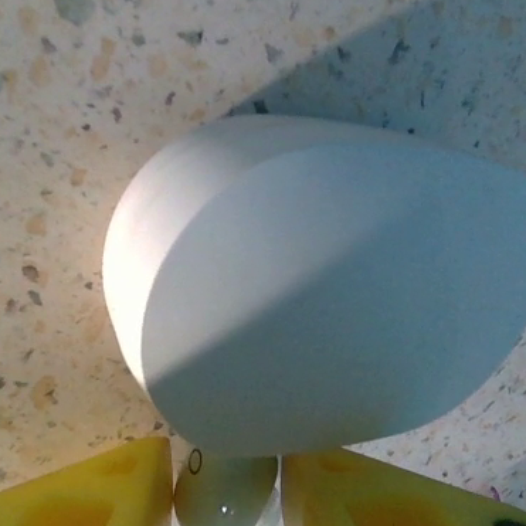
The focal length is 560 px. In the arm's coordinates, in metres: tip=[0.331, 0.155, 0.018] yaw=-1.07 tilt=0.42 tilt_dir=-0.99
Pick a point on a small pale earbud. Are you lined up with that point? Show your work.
Small pale earbud: pixel (224, 498)
Going straight down, the gripper lands at: (227, 465)
Gap right in the picture ≈ -0.003 m
Gap up in the picture ≈ 0.001 m
Picture right, in the arm's axes = (cos(yaw), sin(yaw)) = (cos(-1.07), sin(-1.07)) = (0.480, -0.877)
Picture up, in the arm's axes = (-sin(yaw), cos(yaw)) = (0.877, 0.480)
Move = gap right * picture right + gap up * picture up = -0.003 * (0.480, -0.877) + 0.001 * (0.877, 0.480) = (-0.001, 0.003) m
Target = tip + move = (0.331, 0.155) + (-0.001, 0.003) = (0.330, 0.158) m
Distance to move = sqrt((-0.001)^2 + 0.003^2) = 0.003 m
Lined up (within 0.02 m)? 0.003 < 0.02, so yes
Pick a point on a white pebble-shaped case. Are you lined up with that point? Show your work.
White pebble-shaped case: pixel (332, 282)
Going straight down, the gripper lands at: (227, 465)
Gap right in the picture ≈ 0.003 m
Gap up in the picture ≈ 0.043 m
Picture right, in the arm's axes = (cos(yaw), sin(yaw)) = (cos(-1.07), sin(-1.07)) = (0.480, -0.877)
Picture up, in the arm's axes = (-sin(yaw), cos(yaw)) = (0.877, 0.480)
Move = gap right * picture right + gap up * picture up = 0.003 * (0.480, -0.877) + 0.043 * (0.877, 0.480) = (0.039, 0.018) m
Target = tip + move = (0.331, 0.155) + (0.039, 0.018) = (0.370, 0.173) m
Distance to move = sqrt(0.039^2 + 0.018^2) = 0.043 m
Lined up (within 0.02 m)? 0.043 >= 0.02, so no
